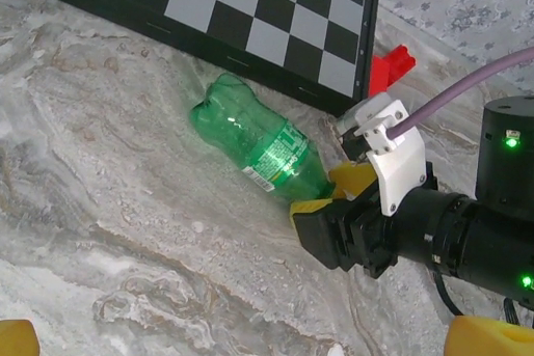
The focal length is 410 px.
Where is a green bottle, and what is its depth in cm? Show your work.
Position in the image: (260, 141)
Edges: (243, 170), (286, 120)
Apparent size = √((286 - 243)² + (170 - 120)²) = 66 px
Actual size ≈ 5.8 cm
Depth = focal length · actual size / apparent size = 410 · 5.8 / 66 = 36.0 cm
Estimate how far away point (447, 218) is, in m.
0.27
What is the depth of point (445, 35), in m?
0.57
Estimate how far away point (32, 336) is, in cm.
9.3
